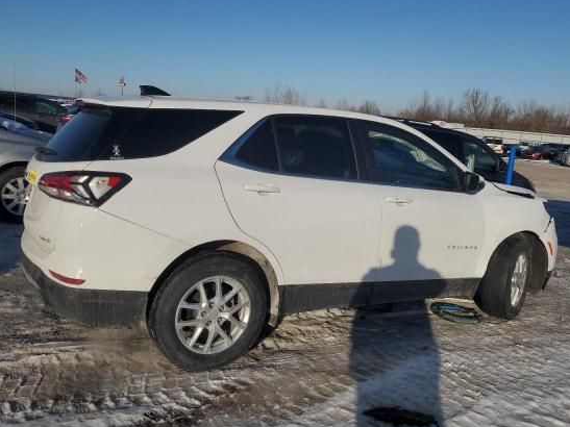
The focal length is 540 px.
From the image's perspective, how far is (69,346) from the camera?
3.83 m

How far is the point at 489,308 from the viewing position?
503cm

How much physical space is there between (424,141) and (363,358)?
187 centimetres

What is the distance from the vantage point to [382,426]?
310 cm

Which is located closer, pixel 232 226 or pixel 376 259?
pixel 232 226

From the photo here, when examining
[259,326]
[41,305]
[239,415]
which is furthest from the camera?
[41,305]

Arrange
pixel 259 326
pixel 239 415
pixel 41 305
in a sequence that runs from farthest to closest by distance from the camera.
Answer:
pixel 41 305
pixel 259 326
pixel 239 415

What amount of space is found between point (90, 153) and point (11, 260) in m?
2.94

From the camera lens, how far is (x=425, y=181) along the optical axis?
4478mm

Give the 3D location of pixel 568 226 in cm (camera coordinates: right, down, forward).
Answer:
(577, 27, 1100)

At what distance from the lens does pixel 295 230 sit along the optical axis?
145 inches

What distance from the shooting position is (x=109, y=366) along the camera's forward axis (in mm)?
3600

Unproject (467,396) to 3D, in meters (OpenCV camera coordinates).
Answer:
(1.19, 1.20, 3.52)

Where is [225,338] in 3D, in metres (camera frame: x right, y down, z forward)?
(-0.40, 0.84, 3.60)

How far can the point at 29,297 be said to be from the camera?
468 centimetres

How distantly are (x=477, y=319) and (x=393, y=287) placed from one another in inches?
50.9

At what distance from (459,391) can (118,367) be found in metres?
2.28

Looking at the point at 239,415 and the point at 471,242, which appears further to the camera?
the point at 471,242

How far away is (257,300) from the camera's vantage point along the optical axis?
11.9 feet

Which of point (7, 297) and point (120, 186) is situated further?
point (7, 297)

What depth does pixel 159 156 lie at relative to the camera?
337 cm

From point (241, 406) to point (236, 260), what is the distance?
0.90m

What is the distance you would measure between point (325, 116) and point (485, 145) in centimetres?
635
